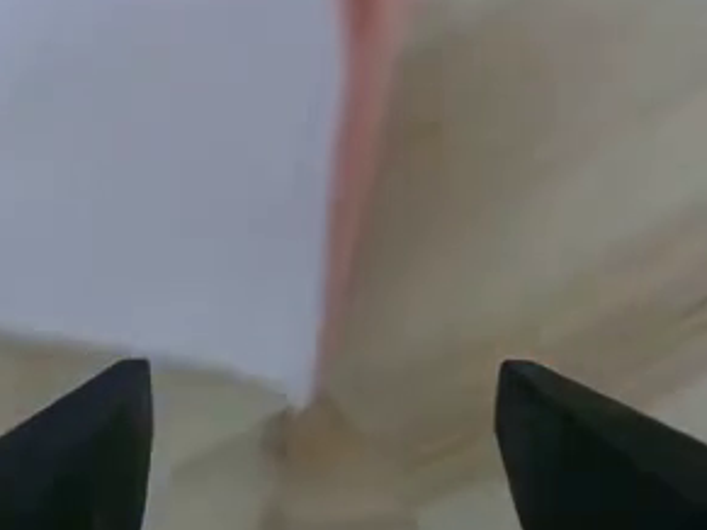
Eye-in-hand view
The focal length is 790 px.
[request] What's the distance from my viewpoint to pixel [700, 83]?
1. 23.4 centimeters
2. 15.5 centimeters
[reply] 2.
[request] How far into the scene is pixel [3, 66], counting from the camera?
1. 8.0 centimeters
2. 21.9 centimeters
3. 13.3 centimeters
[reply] 3.
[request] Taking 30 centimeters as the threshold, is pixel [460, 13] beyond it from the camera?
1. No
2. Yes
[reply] 1.
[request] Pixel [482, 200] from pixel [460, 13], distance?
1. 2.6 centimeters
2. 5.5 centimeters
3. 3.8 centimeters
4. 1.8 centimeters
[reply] 3.
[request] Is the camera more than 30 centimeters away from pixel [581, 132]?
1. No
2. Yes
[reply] 1.
